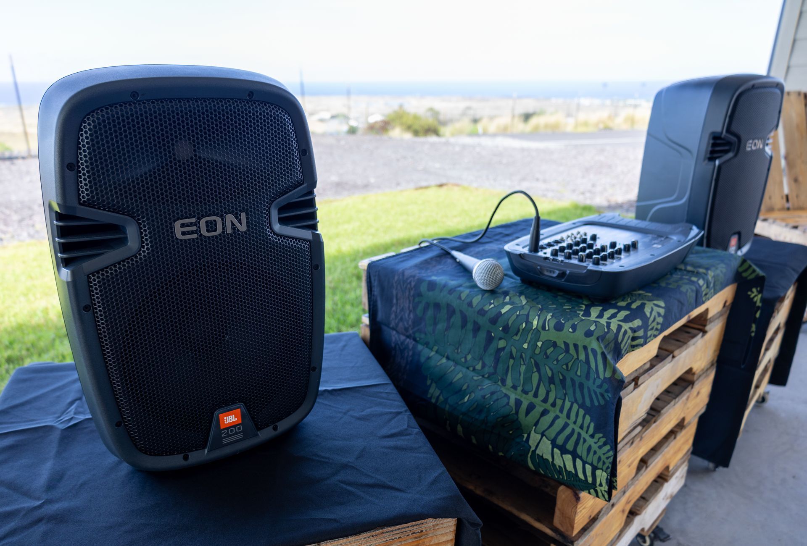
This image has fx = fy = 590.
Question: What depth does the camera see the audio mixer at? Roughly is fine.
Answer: about 0.97 metres

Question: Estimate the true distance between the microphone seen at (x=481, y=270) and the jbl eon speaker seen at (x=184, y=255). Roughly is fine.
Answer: about 0.50 metres

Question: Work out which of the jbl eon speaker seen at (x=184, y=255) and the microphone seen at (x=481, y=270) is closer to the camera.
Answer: the jbl eon speaker

